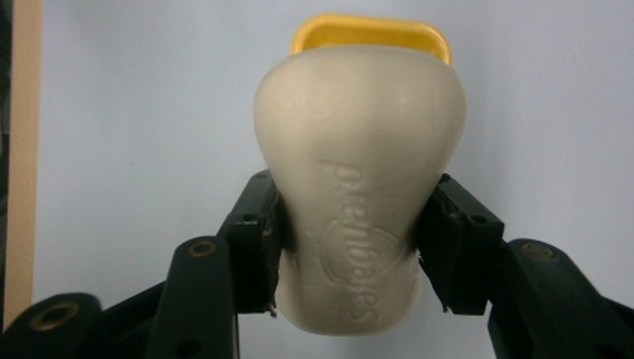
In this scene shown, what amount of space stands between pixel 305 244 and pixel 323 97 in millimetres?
35

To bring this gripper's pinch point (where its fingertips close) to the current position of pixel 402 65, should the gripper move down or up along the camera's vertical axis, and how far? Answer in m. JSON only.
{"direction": "up", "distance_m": 0.029}

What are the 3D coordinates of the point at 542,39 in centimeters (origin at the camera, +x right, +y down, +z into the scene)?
(15.9, -9.9, 22.8)

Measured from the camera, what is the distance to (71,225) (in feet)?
0.692

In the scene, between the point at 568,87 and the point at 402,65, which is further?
the point at 568,87

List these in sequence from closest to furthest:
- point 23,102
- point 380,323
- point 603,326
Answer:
point 603,326
point 380,323
point 23,102

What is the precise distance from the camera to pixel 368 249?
0.076m

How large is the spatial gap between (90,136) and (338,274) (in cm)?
20.7

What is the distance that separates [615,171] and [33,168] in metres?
0.401

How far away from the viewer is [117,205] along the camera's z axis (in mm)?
212

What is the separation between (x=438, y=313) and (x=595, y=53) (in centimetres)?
21.7

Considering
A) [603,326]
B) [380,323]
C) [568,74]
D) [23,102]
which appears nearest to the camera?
[603,326]

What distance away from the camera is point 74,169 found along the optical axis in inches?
8.26

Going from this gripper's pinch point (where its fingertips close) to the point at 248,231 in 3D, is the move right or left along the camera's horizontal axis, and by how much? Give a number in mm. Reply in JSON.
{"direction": "left", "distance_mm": 22}

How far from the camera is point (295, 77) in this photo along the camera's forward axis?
0.066 m

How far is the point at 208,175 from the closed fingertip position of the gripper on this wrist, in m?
0.131

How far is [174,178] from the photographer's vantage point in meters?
0.214

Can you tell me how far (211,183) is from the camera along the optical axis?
216 millimetres

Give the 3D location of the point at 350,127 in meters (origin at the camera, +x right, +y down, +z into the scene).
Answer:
(0.006, -0.010, 0.061)

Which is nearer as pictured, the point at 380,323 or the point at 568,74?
the point at 380,323

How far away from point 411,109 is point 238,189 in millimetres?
173

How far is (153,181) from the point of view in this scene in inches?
8.40

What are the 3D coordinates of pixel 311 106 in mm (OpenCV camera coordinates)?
(-1, -14, 62)

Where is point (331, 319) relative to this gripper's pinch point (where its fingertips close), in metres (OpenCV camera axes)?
(-0.005, 0.032, -0.023)

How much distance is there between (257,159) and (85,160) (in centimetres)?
11.1

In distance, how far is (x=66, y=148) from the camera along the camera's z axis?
20.9cm
